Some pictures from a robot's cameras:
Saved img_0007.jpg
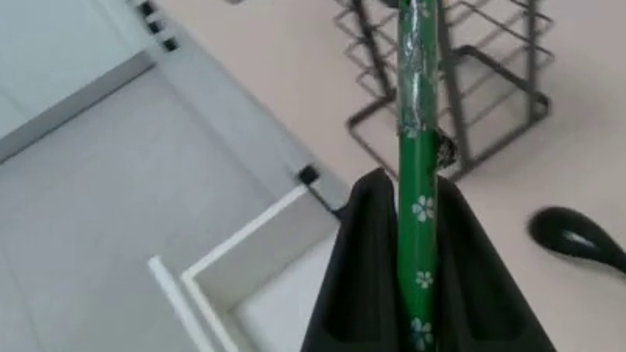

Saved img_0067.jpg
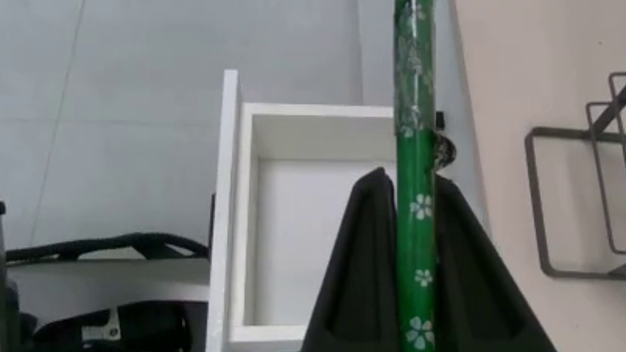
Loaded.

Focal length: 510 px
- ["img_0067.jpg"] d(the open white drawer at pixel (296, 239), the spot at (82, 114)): 0.77m.
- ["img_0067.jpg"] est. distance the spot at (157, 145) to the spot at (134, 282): 0.45m.
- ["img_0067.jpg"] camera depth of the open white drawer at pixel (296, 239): 0.74m.
